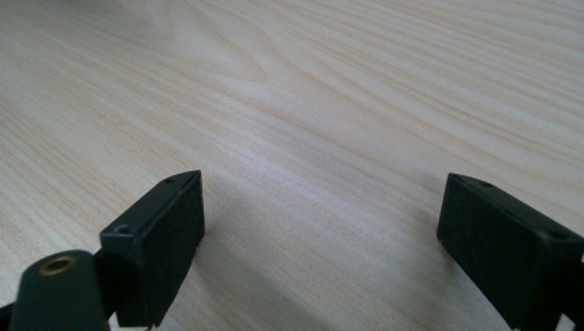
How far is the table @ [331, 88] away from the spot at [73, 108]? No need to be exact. 4 in.
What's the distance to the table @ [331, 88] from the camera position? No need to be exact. 5 in.
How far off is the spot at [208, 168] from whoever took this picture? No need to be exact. 5 in.
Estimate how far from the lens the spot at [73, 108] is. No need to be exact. 5 in.
